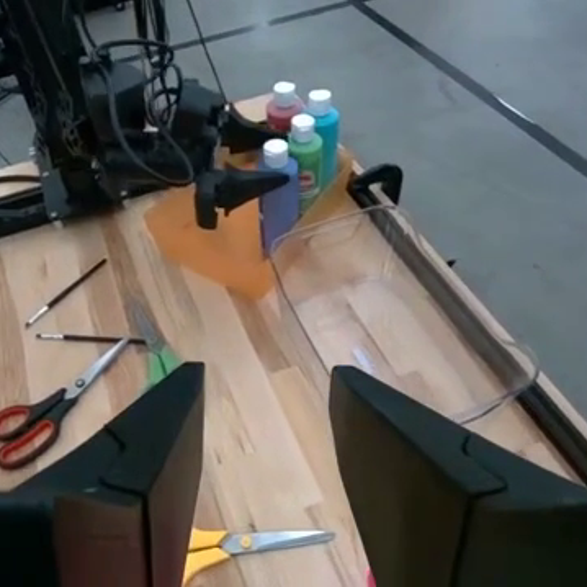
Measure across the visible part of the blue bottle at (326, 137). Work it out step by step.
Physical span: about 11.3 cm
Endpoints: (318, 91), (334, 177)
Apparent span = sqrt((334 - 318)^2 + (177 - 91)^2) = 87 px
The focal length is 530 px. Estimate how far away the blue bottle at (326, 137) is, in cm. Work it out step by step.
Distance from the camera = focal length * physical span / apparent span = 530 * 11.3 / 87 = 68.8 cm
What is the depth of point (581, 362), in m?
1.51
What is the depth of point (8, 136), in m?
2.56
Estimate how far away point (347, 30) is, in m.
3.02
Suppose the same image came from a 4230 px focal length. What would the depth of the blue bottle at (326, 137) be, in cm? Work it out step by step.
Distance from the camera = focal length * physical span / apparent span = 4230 * 11.3 / 87 = 549.4 cm
